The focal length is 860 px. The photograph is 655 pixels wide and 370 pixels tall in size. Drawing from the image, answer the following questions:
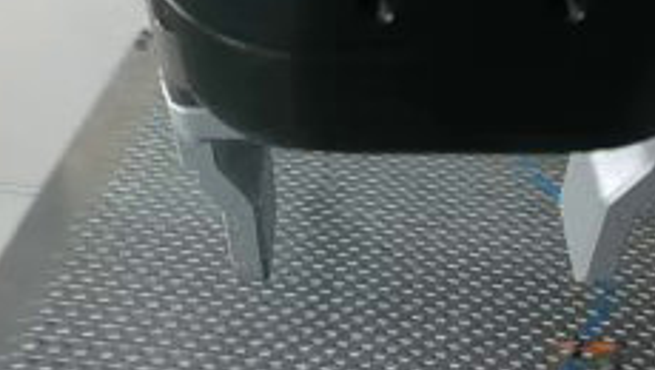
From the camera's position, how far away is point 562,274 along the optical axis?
775mm

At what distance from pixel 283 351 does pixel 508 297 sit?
0.206 m

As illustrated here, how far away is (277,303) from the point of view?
0.730 metres

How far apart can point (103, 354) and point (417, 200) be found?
340 mm

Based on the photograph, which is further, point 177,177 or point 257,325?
point 177,177

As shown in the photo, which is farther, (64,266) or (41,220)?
(41,220)

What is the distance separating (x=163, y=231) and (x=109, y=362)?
0.161m

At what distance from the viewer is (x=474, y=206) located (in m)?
0.852

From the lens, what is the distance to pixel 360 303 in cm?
73.4

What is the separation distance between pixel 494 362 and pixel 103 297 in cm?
32.6

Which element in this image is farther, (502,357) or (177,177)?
(177,177)

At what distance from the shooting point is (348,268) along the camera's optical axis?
0.768 meters

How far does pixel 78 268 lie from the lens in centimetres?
75.1

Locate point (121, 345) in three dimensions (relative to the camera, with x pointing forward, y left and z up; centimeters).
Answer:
(68.3, 16.2, -12.7)

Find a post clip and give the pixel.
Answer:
(596,357)

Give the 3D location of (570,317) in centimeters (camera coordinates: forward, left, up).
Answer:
(72.9, -20.8, -11.3)

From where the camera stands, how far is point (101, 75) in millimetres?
1703

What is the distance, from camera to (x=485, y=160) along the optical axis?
0.919 metres
